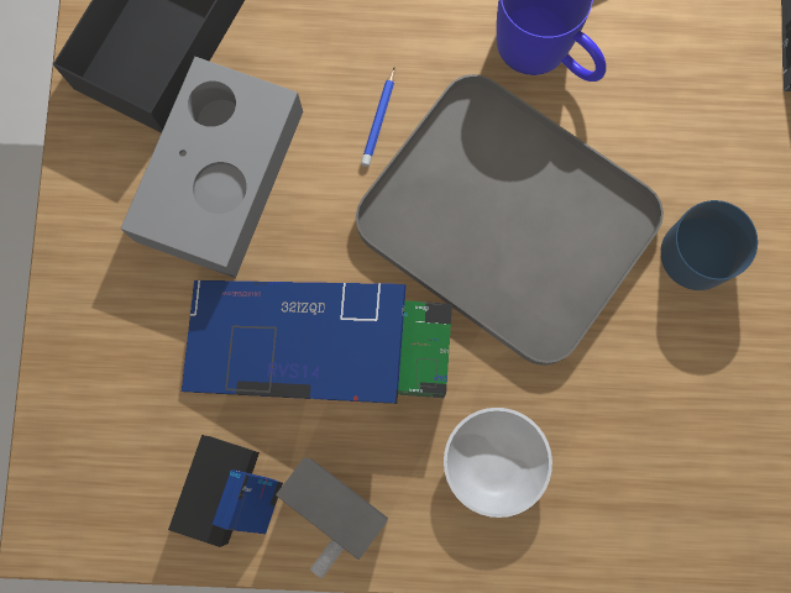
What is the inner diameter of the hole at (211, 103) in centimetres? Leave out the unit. 4.5
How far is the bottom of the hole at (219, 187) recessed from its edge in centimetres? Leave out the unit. 0.7
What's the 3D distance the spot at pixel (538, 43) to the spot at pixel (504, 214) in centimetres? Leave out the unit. 16.0
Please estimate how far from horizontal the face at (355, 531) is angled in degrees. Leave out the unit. 0
